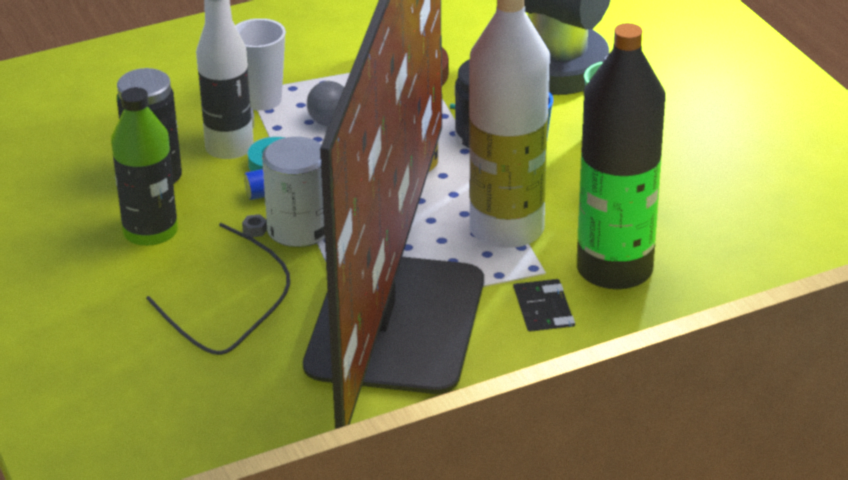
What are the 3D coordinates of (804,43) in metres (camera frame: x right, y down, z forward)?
(0.822, -0.425, 4.251)

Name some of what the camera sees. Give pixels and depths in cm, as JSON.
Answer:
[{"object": "monitor", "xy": [377, 221], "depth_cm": 195.7}, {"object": "cup", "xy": [264, 61], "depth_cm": 245.5}]

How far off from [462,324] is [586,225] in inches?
7.05

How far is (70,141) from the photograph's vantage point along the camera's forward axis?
8.071ft

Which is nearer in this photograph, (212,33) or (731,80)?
(212,33)

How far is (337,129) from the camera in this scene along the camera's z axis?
1718mm

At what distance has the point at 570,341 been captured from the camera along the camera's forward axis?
7.010 ft

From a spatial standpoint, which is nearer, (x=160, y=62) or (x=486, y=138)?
(x=486, y=138)

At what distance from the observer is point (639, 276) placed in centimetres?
220.6

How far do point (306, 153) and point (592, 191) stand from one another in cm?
33.2

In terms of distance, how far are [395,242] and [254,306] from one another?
209 mm

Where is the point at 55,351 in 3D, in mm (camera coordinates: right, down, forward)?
(-400, 121, 2134)

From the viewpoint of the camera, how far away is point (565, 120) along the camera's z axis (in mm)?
2484

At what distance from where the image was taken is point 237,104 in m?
2.383

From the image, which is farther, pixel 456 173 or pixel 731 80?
pixel 731 80

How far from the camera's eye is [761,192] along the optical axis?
2.354 m

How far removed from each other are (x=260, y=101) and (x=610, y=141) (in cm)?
57.7

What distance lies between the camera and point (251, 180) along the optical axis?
2330 mm
